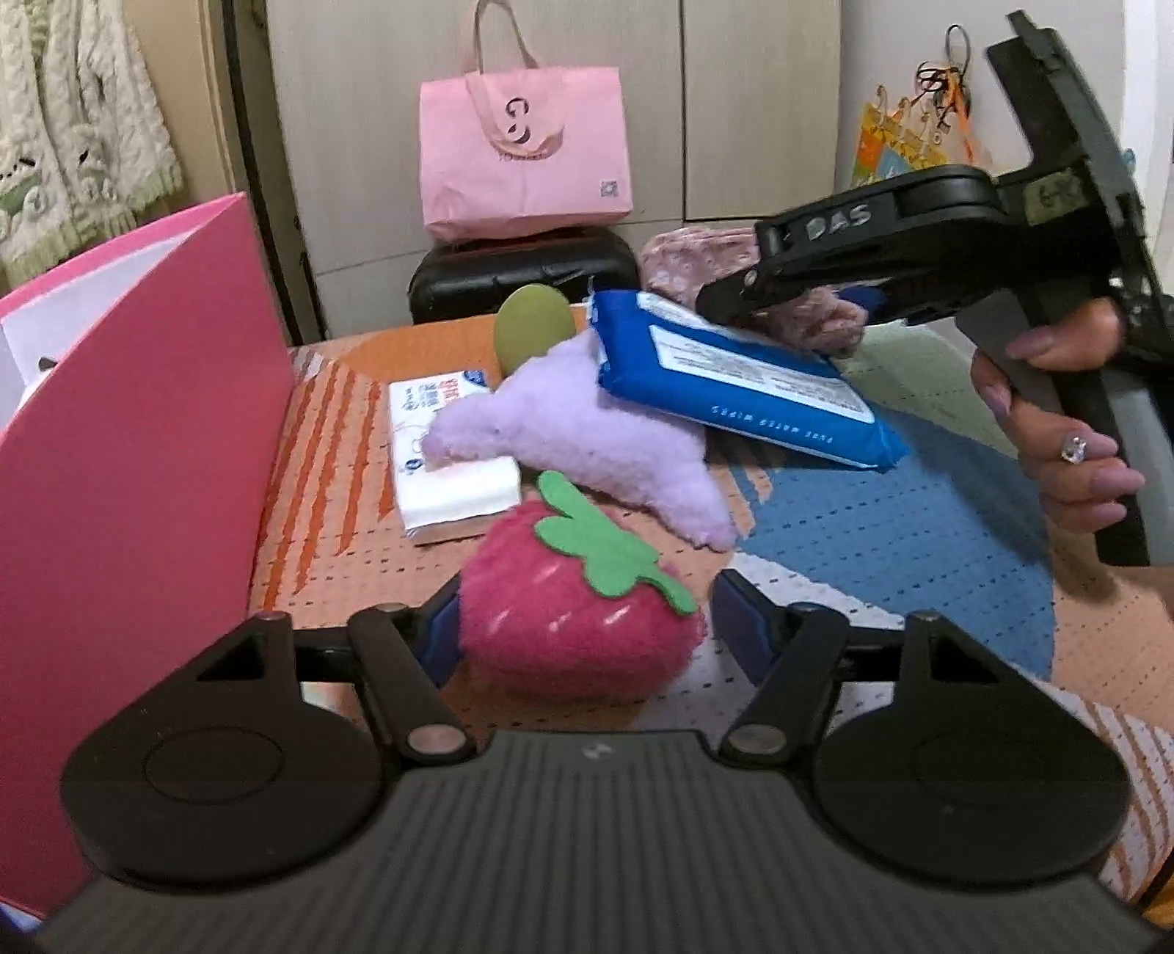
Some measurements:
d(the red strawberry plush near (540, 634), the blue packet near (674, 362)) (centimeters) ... 9.9
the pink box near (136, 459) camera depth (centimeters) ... 10.5
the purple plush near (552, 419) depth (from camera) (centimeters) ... 17.6
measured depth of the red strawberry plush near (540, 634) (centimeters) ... 12.1
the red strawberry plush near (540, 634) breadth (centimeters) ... 5.9
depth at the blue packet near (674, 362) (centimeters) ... 17.8
